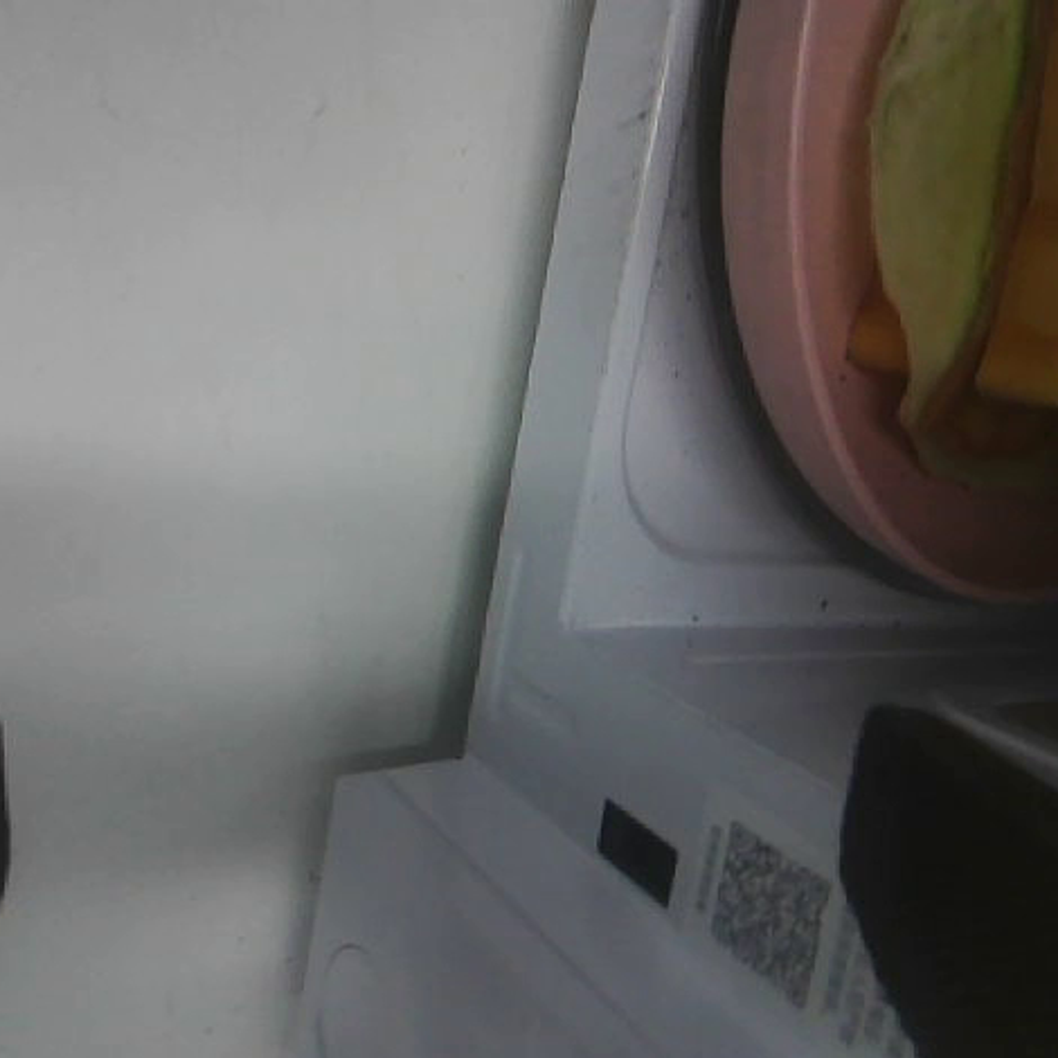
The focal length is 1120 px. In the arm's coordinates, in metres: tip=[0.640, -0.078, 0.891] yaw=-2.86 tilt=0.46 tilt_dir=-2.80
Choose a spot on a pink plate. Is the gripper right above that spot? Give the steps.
Pink plate: pixel (804, 55)
Spot straight below the gripper: (115, 436)
Offset right in the picture ~ 0.103 m
Offset up in the picture ~ 0.079 m
Picture right, in the arm's axes = (cos(yaw), sin(yaw)) = (cos(-2.86), sin(-2.86)) = (-0.961, -0.278)
Picture up, in the arm's axes = (-sin(yaw), cos(yaw)) = (0.278, -0.961)
Move = offset right * picture right + offset up * picture up = 0.103 * (-0.961, -0.278) + 0.079 * (0.278, -0.961) = (-0.077, -0.105) m
Target = tip + move = (0.640, -0.078) + (-0.077, -0.105) = (0.563, -0.183) m
Distance to move = sqrt((-0.077)**2 + (-0.105)**2) = 0.130 m
Lined up (within 0.02 m)? 0.130 >= 0.02, so no
